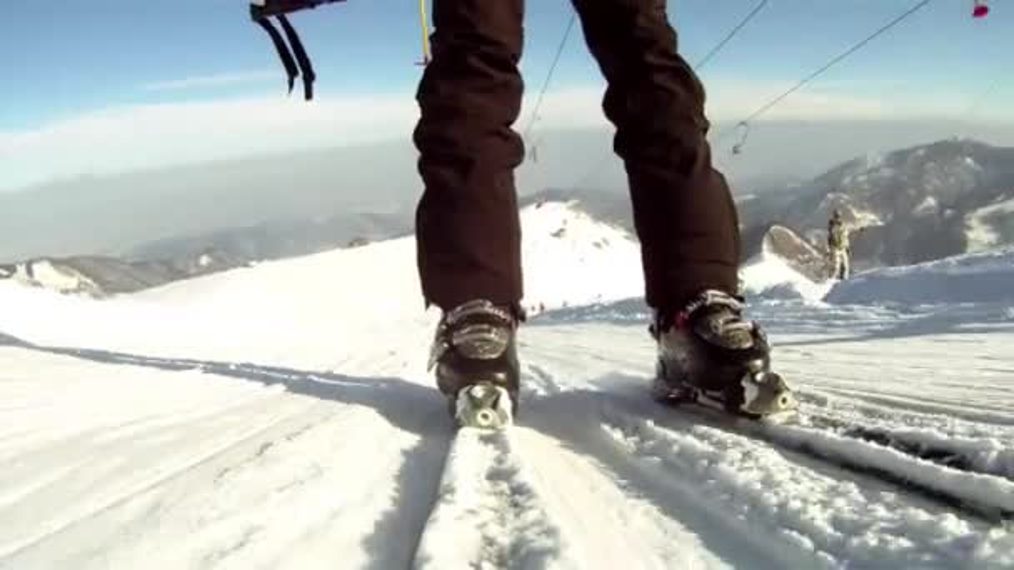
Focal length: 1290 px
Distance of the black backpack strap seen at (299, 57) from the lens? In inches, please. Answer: Somewhere near 105.6 inches.
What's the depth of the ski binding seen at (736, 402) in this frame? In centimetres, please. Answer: The ski binding seen at (736, 402) sits about 184.8 centimetres away.
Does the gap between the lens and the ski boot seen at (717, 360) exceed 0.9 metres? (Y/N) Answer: Y
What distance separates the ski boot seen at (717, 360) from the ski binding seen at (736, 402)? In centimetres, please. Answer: About 9.1 centimetres, straight-line.
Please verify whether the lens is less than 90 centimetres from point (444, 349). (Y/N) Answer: N
